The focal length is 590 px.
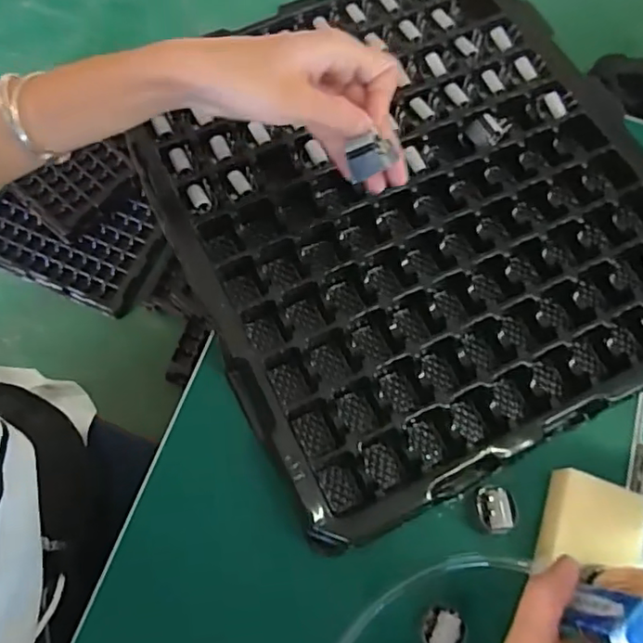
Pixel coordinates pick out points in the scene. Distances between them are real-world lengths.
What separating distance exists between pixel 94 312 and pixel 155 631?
0.879 m

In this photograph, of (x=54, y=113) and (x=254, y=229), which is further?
(x=254, y=229)

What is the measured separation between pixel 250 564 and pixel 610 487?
0.781 ft

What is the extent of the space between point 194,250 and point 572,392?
0.278 metres

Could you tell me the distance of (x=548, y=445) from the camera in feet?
1.350

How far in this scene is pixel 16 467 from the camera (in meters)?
0.303

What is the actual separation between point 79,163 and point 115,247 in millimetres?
208

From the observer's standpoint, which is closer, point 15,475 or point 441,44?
point 15,475

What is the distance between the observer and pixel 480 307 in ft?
1.356

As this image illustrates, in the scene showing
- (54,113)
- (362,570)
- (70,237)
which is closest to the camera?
(54,113)

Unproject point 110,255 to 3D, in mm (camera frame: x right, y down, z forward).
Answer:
(-447, -141, 1208)

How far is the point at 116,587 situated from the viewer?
40.0 cm

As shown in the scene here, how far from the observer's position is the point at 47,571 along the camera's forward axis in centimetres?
37.8

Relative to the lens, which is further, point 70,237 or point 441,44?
point 70,237

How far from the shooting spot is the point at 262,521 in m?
0.423

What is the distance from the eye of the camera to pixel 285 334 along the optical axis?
399mm

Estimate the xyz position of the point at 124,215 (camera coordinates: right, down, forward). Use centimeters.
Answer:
(-42.5, -22.9, 122.7)

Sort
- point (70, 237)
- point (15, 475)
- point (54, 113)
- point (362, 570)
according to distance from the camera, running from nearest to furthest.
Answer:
point (15, 475) < point (54, 113) < point (362, 570) < point (70, 237)

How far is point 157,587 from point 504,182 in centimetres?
38.7

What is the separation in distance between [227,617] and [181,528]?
0.065m

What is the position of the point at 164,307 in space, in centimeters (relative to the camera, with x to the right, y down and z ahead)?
(-31.6, -2.9, 115.8)

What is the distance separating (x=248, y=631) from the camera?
401 mm

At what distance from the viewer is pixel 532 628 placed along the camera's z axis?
312 millimetres
